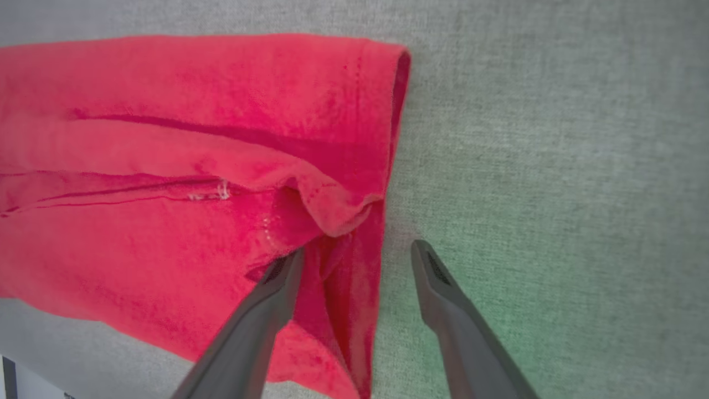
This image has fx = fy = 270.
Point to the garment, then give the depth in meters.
x=138, y=233, 0.14 m
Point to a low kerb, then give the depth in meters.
This photo doesn't show any low kerb.
